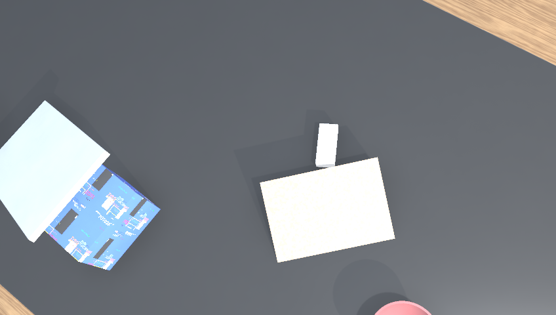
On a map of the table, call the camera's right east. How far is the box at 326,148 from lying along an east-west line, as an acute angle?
About 83°.
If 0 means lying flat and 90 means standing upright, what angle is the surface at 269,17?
About 0°.
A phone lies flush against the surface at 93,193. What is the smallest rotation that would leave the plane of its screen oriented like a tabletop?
About 0°.
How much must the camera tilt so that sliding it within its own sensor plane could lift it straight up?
About 70°.
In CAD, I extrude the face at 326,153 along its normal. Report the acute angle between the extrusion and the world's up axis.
About 0°.
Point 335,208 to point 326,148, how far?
About 8.0 centimetres.
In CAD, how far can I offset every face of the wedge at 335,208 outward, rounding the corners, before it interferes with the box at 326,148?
About 1.0 centimetres.
